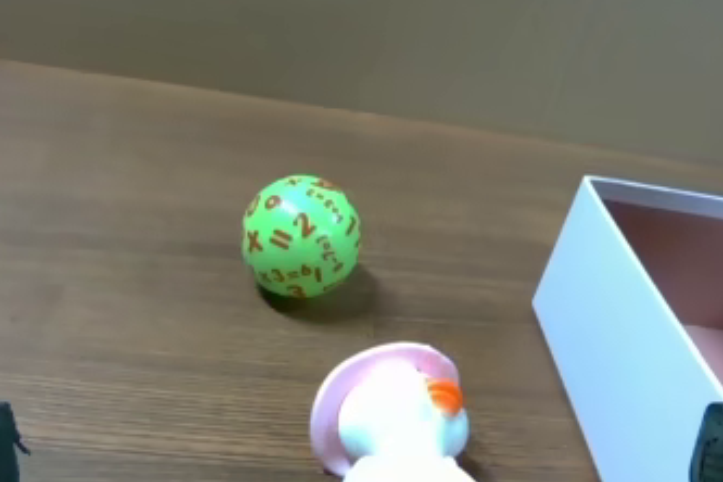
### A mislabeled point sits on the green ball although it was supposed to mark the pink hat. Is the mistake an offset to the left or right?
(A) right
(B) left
B

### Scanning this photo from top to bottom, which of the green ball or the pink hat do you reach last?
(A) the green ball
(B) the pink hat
B

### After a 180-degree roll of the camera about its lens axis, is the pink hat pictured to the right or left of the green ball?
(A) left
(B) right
A

